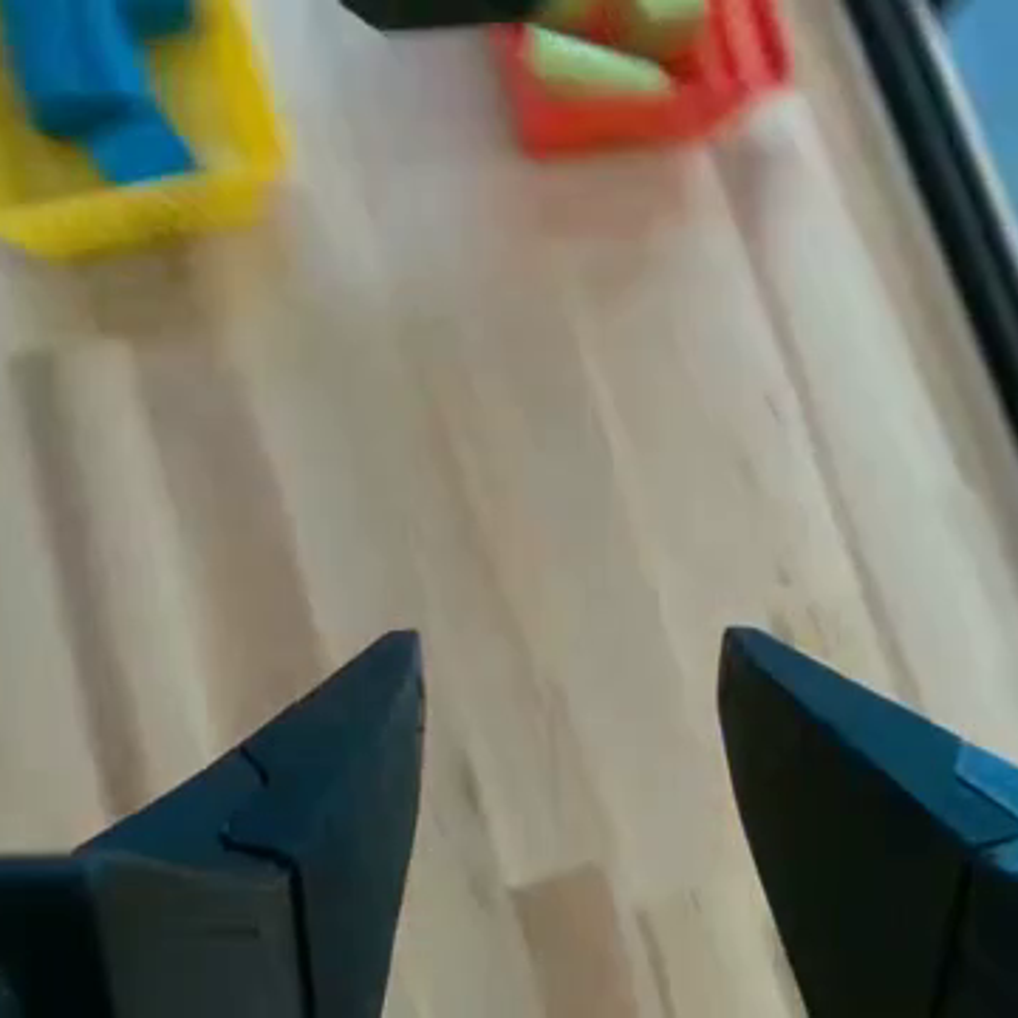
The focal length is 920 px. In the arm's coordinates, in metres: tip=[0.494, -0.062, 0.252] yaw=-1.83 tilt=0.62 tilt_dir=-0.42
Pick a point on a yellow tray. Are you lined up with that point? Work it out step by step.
Yellow tray: pixel (9, 159)
Spot straight below the gripper: (450, 720)
Offset right in the image ≈ -0.177 m
Offset up in the image ≈ 0.212 m
Image right, in the arm's axes = (cos(yaw), sin(yaw)) = (cos(-1.83), sin(-1.83)) = (-0.256, -0.967)
Image up, in the arm's axes = (-sin(yaw), cos(yaw)) = (0.967, -0.256)
Move = offset right · image right + offset up · image up = -0.177 · (-0.256, -0.967) + 0.212 · (0.967, -0.256) = (0.250, 0.117) m
Target = tip + move = (0.494, -0.062) + (0.250, 0.117) = (0.744, 0.055) m
Length of the move = √(0.250² + 0.117²) = 0.276 m
Lined up (within 0.02 m)? 0.276 ≥ 0.02, so no
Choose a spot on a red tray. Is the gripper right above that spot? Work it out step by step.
Red tray: pixel (733, 69)
Spot straight below the gripper: (450, 720)
Offset right in the image ≈ 0.114 m
Offset up in the image ≈ 0.268 m
Image right, in the arm's axes = (cos(yaw), sin(yaw)) = (cos(-1.83), sin(-1.83)) = (-0.256, -0.967)
Image up, in the arm's axes = (-sin(yaw), cos(yaw)) = (0.967, -0.256)
Move = offset right · image right + offset up · image up = 0.114 · (-0.256, -0.967) + 0.268 · (0.967, -0.256) = (0.230, -0.179) m
Target = tip + move = (0.494, -0.062) + (0.230, -0.179) = (0.724, -0.241) m
Length of the move = √(0.230² + (-0.179)²) = 0.291 m
Lined up (within 0.02 m)? 0.291 ≥ 0.02, so no
